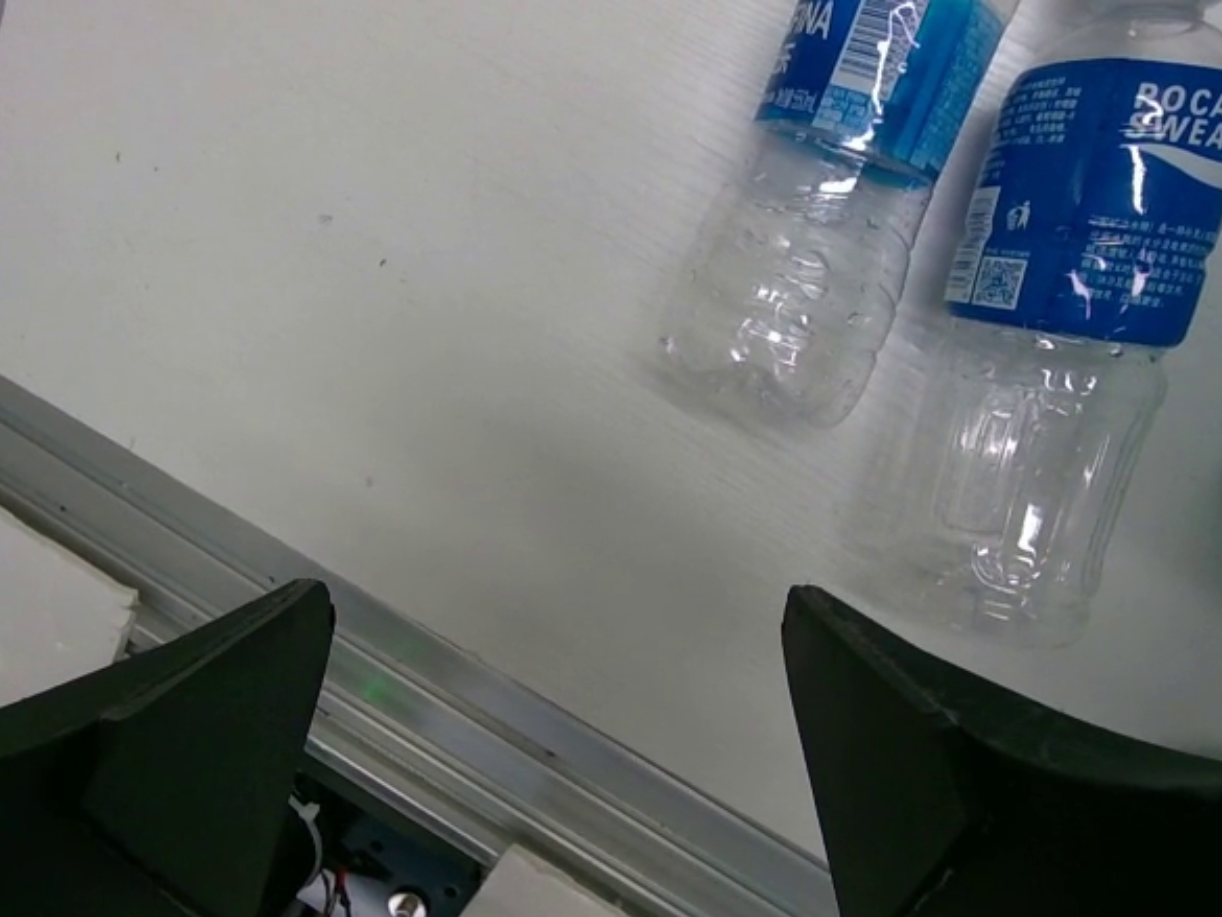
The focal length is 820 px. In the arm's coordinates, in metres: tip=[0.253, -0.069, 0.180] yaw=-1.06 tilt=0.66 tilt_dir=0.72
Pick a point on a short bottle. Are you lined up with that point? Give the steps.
Short bottle: at (1110, 168)
Spot straight below the gripper: (641, 448)
Gap right in the image: about 0.126 m
Gap up in the image: about 0.089 m
Image right, in the arm's axes = (cos(yaw), sin(yaw)) = (cos(-1.06), sin(-1.06)) = (0.489, -0.872)
Image up, in the arm's axes = (-sin(yaw), cos(yaw)) = (0.872, 0.489)
Move = gap right * image right + gap up * image up = 0.126 * (0.489, -0.872) + 0.089 * (0.872, 0.489) = (0.139, -0.066) m
Goal = tip + move = (0.253, -0.069) + (0.139, -0.066) = (0.392, -0.135) m
Distance to move = sqrt(0.139^2 + (-0.066)^2) = 0.154 m
Lined up (within 0.02 m)? 0.154 >= 0.02, so no
